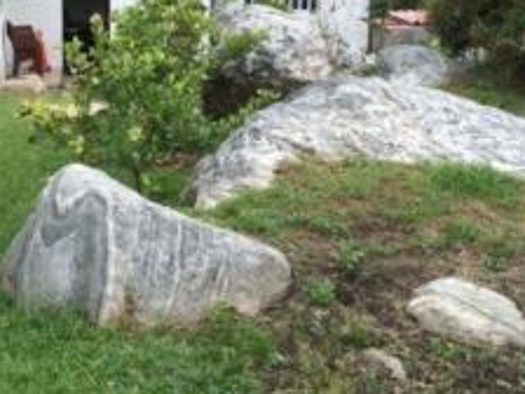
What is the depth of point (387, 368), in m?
4.789
